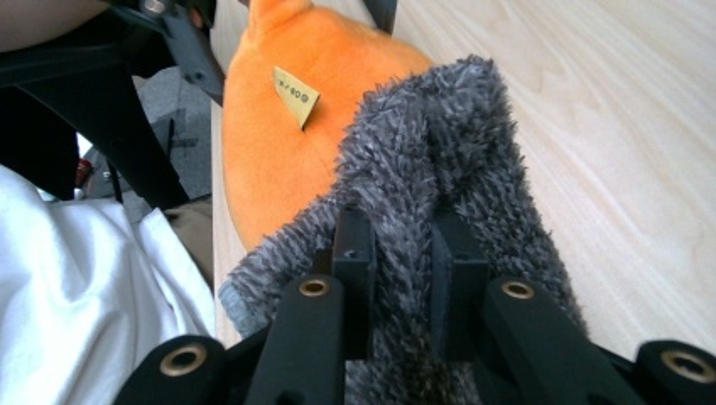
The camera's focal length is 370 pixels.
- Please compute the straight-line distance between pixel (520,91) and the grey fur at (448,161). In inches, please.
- around 7.7 inches
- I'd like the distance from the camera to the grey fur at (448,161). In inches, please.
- around 3.5 inches
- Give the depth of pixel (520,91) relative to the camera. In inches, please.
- around 9.8 inches
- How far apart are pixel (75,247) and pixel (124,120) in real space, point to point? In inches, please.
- around 7.5 inches
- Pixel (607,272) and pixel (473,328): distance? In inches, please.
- around 5.6 inches
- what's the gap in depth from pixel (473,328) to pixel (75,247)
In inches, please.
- around 8.7 inches
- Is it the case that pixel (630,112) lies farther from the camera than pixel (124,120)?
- no
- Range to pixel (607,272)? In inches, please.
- around 6.9 inches
